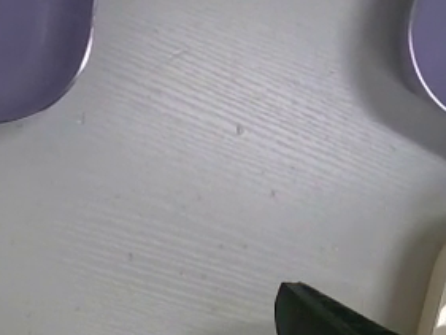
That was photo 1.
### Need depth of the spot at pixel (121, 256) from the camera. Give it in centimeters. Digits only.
33.4

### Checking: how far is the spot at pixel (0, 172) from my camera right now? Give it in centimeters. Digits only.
31.4

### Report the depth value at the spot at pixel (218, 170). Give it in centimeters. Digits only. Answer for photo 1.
35.3

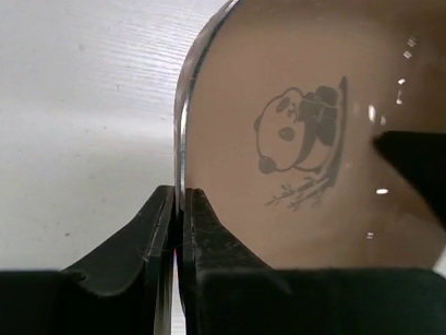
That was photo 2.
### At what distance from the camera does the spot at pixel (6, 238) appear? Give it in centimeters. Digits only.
31.3

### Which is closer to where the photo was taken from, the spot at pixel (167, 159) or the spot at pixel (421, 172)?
spot at pixel (421, 172)

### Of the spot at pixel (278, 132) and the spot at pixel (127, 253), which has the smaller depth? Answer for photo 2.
spot at pixel (127, 253)

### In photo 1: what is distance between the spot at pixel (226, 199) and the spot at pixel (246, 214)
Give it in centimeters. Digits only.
1.5

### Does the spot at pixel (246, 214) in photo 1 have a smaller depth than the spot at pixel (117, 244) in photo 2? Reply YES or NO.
NO.

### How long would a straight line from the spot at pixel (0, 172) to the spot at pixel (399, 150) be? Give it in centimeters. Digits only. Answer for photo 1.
23.0

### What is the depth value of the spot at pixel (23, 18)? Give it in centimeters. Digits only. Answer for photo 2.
31.1

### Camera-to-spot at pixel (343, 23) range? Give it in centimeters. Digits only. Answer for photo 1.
37.9

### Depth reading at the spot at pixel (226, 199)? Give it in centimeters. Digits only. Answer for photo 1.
35.4

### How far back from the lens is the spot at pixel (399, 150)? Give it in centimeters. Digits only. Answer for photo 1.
38.8

